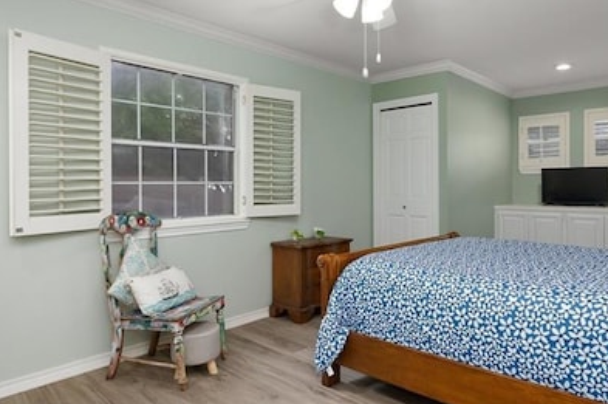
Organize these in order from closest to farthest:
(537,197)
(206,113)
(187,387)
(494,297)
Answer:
1. (494,297)
2. (187,387)
3. (206,113)
4. (537,197)

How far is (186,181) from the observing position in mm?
3757

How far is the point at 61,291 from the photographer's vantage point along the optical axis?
3083mm

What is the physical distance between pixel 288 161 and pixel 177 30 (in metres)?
1.45

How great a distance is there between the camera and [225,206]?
13.1 feet

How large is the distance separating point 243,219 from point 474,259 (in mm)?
2120

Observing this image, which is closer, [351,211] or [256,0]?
[256,0]

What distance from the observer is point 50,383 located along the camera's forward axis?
9.87 ft

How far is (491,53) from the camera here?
404 centimetres

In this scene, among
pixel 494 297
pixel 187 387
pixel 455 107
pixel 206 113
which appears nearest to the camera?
pixel 494 297

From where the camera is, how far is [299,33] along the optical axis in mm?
3737

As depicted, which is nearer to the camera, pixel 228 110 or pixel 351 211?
pixel 228 110

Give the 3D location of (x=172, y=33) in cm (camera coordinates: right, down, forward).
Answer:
(-100, -132, 354)

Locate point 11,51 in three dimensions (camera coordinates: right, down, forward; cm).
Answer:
(-166, -87, 276)

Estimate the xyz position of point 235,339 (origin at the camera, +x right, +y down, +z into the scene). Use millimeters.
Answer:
(-511, 1085, 3593)

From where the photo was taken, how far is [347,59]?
14.6 ft

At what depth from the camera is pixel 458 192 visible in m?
4.66

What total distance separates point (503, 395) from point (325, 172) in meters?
3.06

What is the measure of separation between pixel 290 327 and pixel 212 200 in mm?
1291

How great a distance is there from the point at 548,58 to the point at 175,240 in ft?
13.0

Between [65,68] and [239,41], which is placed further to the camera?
[239,41]

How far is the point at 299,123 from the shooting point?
14.0 feet

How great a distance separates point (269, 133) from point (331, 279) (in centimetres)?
180
